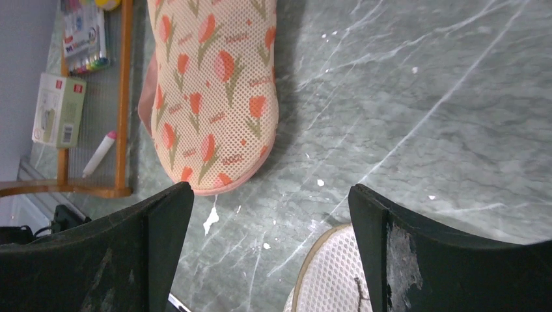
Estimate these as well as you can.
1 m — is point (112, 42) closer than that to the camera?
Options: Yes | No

Yes

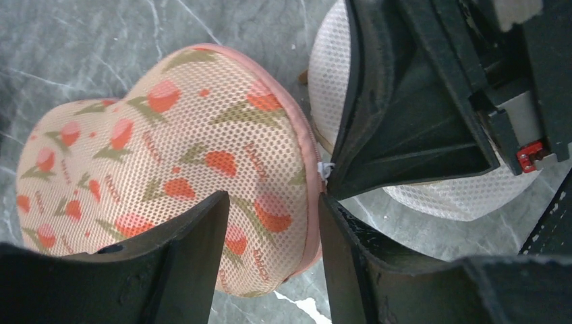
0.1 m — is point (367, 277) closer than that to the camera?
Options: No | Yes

Yes

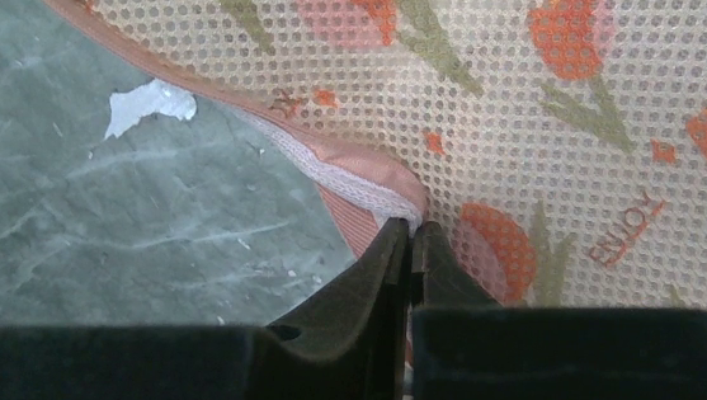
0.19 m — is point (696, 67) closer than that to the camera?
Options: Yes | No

Yes

